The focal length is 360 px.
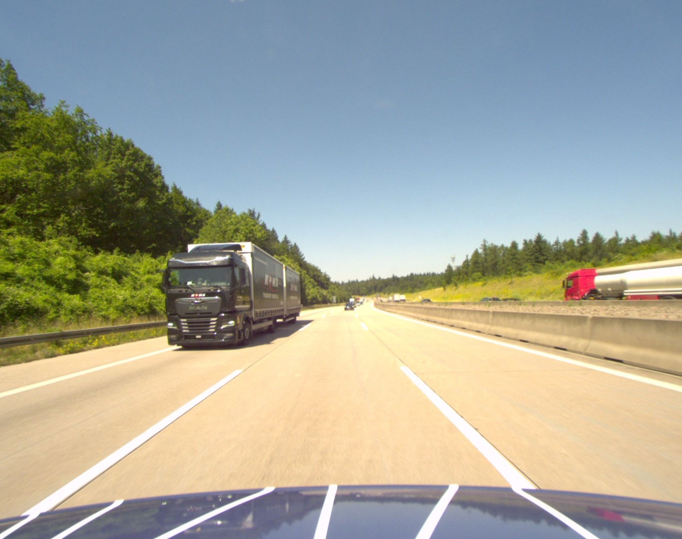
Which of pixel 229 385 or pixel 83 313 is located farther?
pixel 83 313

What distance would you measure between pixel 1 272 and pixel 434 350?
19.4 meters

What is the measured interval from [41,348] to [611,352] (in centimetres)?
1680

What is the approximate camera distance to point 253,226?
150 ft

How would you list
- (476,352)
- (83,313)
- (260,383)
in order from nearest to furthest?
(260,383) < (476,352) < (83,313)

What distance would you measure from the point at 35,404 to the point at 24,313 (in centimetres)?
1170

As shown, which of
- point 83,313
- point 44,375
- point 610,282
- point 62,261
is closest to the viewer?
point 44,375

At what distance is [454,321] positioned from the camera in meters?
20.2

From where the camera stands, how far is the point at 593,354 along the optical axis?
8.84 metres

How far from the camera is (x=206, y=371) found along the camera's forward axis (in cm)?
870

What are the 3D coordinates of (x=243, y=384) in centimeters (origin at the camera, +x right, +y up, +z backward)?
(-205, -240, -717)

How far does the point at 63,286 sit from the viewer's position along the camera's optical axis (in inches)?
763

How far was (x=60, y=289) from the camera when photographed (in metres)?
19.3

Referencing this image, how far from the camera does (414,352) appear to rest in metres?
11.2

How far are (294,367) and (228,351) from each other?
14.1ft

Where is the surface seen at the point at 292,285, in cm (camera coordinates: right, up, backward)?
(-349, -119, -2503)

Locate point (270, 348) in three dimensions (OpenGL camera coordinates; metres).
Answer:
(-2.61, -2.90, -12.66)

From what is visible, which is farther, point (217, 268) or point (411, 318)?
point (411, 318)

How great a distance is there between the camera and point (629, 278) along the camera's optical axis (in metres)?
24.8

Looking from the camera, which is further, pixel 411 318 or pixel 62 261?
pixel 411 318

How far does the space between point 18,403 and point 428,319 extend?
23.7 m

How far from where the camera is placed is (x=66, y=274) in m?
19.7

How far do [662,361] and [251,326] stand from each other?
1186 centimetres
